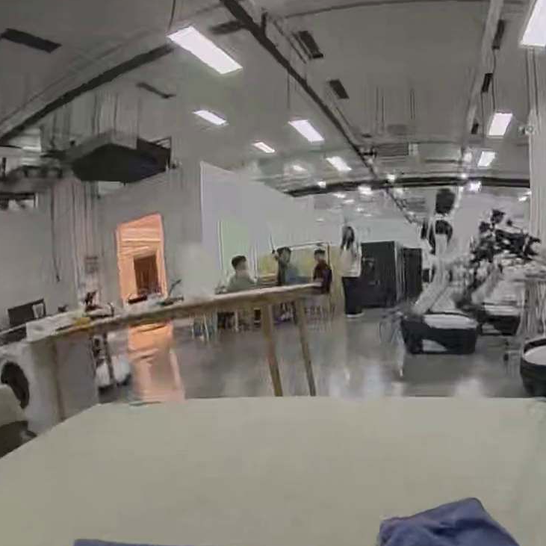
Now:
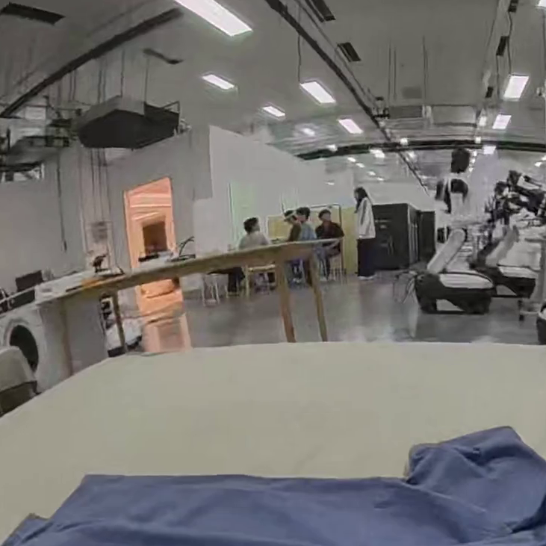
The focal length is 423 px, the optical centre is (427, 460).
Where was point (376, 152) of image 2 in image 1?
[364, 189]
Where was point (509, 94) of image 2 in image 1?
[493, 131]
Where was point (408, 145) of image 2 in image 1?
[395, 181]
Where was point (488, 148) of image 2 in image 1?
[474, 184]
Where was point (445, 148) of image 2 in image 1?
[431, 185]
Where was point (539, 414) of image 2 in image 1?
[511, 476]
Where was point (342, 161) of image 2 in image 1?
[331, 198]
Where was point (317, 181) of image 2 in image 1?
[306, 218]
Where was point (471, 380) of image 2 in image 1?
[447, 441]
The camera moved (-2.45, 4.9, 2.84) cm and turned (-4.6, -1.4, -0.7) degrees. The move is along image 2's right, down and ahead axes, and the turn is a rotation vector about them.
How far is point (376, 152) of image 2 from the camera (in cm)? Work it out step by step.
Match in image 1: (364, 189)
Lens distortion: too large to triangulate
Depth ≈ 660.1 cm
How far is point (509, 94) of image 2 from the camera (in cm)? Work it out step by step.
Match in image 1: (493, 131)
Lens distortion: too large to triangulate
Depth ≈ 528.9 cm
